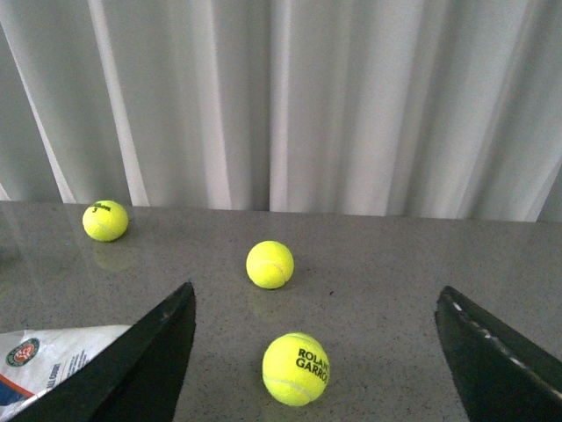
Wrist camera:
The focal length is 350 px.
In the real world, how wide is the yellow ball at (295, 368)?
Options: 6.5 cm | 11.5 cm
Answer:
6.5 cm
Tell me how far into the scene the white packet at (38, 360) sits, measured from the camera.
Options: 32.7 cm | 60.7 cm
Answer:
32.7 cm
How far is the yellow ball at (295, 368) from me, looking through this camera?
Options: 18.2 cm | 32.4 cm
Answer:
32.4 cm
